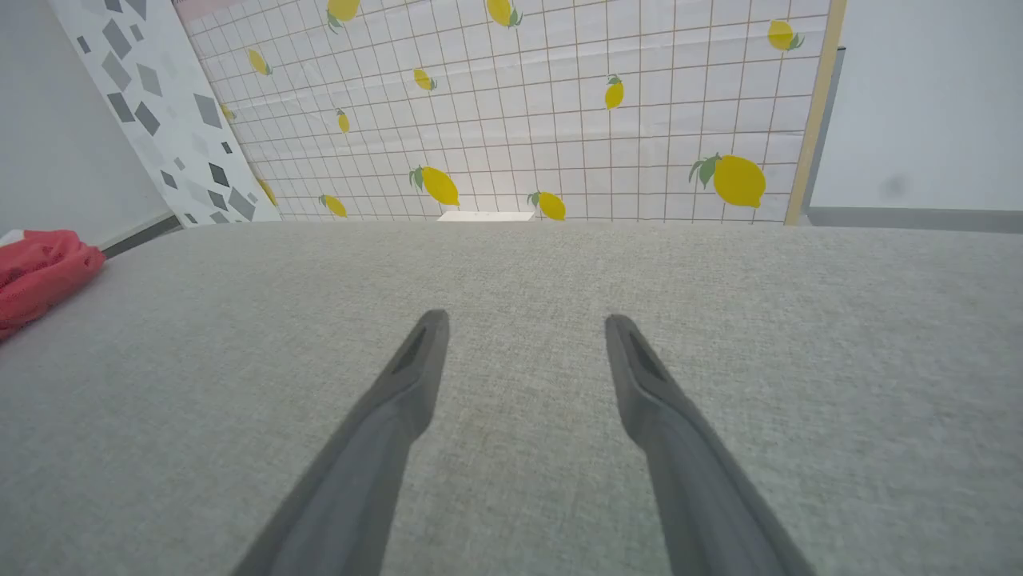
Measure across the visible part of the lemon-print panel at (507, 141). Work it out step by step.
Actual size ≈ 33.2 cm
Edge pixels: (507, 26), (507, 210)
Apparent size = 210 - 26 = 184 px
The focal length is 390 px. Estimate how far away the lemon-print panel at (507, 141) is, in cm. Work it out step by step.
Distance from the camera = focal length · actual size / apparent size = 390 · 33.2 / 184 = 70.4 cm
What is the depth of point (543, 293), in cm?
19.7
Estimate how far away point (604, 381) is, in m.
0.142
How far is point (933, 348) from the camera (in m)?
0.132
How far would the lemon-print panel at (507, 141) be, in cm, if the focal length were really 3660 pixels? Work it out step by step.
Distance from the camera = focal length · actual size / apparent size = 3660 · 33.2 / 184 = 660.4 cm
